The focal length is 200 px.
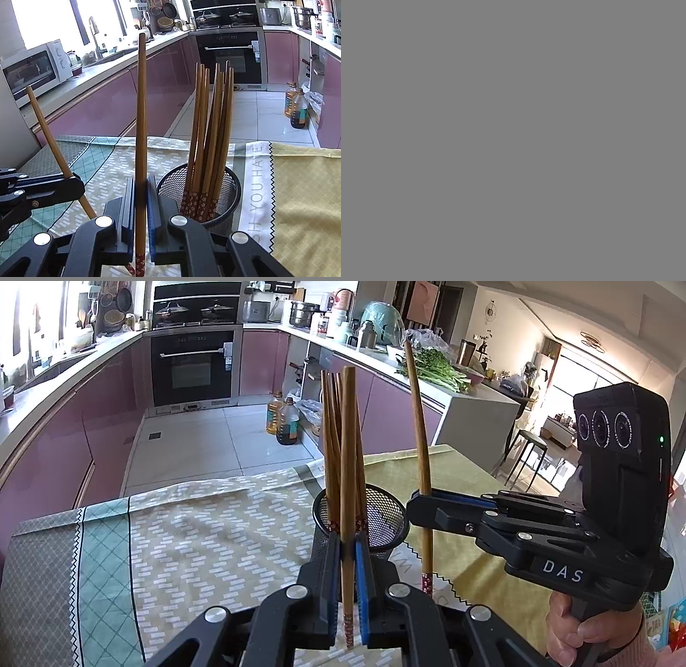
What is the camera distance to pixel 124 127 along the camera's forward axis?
1.15 m

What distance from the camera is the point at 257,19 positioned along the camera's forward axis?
195.4cm

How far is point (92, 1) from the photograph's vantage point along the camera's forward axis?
1.63 meters

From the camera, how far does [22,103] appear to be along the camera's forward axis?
72.3 cm

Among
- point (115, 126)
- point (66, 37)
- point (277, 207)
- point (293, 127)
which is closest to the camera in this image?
point (277, 207)

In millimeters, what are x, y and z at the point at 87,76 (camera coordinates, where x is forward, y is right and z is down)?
(928, -424, -323)

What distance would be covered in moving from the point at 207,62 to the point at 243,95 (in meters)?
0.60

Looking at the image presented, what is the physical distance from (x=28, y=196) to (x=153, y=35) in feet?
8.65

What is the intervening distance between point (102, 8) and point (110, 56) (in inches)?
32.93

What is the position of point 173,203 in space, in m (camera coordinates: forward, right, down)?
(0.099, 0.002, 0.033)

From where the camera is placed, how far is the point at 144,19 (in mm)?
2126

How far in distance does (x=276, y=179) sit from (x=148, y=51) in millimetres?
1314

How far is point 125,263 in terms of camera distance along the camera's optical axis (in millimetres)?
66

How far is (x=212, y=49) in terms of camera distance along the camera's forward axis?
2.16 meters

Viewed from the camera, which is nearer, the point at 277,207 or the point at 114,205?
the point at 114,205

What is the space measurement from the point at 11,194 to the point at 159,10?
2927mm

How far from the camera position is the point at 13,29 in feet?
2.71

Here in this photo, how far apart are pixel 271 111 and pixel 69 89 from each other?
1841 mm

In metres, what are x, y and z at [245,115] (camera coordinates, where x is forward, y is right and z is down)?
(1.882, 0.755, -0.219)

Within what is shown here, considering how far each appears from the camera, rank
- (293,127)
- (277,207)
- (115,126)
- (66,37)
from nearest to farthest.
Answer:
(277,207), (115,126), (66,37), (293,127)

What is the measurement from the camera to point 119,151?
17.58 inches

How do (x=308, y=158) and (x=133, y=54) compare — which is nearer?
(x=308, y=158)

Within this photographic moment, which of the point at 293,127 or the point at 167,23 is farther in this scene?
the point at 167,23
